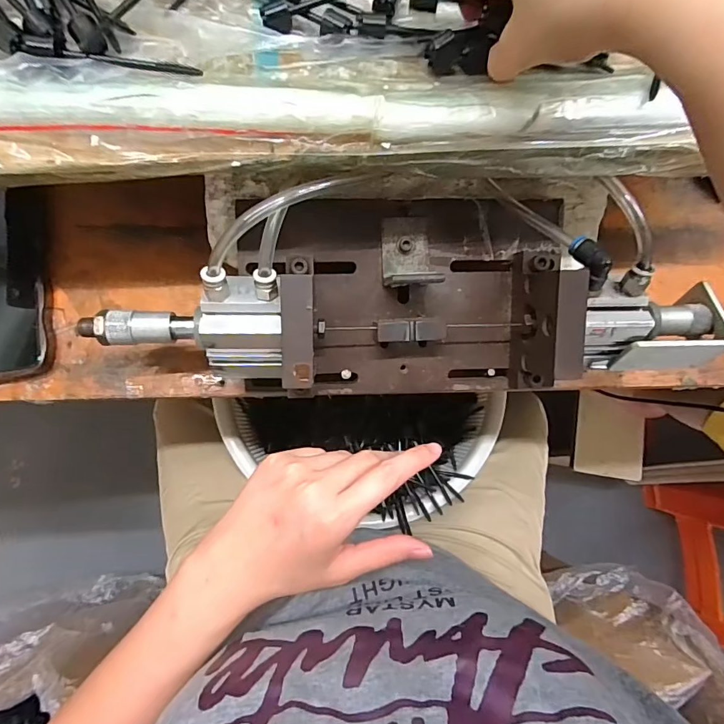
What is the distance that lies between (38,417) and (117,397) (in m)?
0.837

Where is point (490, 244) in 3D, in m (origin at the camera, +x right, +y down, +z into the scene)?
(0.098, -0.089, 0.350)

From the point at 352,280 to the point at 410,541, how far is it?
189 mm

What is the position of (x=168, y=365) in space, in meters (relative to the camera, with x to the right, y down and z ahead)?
(-0.157, 0.003, 0.363)

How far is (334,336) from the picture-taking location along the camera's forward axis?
13.61 inches

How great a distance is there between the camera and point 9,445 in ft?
3.258

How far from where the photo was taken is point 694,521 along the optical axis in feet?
3.221

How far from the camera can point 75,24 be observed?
0.782 feet

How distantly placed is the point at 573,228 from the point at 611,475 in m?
0.745

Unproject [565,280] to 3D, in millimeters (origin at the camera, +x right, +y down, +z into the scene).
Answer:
(128, -51, 288)

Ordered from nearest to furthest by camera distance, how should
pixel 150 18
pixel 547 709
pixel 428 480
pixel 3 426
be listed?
pixel 547 709 → pixel 150 18 → pixel 428 480 → pixel 3 426

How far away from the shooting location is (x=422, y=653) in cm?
22.4

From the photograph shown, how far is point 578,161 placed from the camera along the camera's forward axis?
276 millimetres

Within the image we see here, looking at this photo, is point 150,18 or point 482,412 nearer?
point 150,18

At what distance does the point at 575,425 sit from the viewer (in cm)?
95.3

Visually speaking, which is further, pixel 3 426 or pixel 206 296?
pixel 3 426

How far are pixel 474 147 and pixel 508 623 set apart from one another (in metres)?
0.266

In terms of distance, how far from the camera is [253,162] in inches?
10.04

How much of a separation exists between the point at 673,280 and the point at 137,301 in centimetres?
46.6

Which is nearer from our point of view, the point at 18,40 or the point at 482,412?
the point at 18,40

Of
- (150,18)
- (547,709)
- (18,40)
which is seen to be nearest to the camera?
(547,709)

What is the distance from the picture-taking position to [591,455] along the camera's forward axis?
941mm

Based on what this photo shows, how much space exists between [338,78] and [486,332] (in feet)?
0.670
